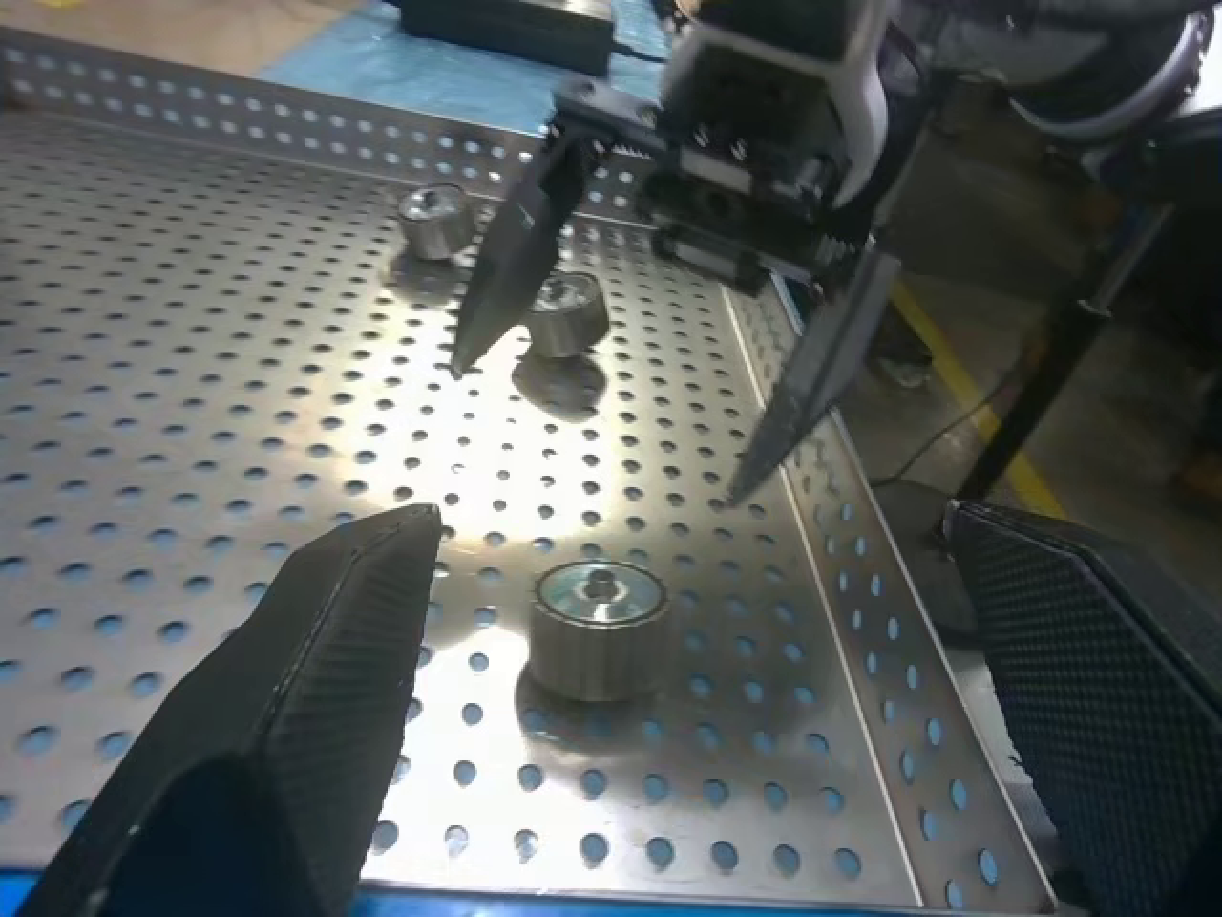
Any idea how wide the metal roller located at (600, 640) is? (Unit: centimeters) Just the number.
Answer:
3.7
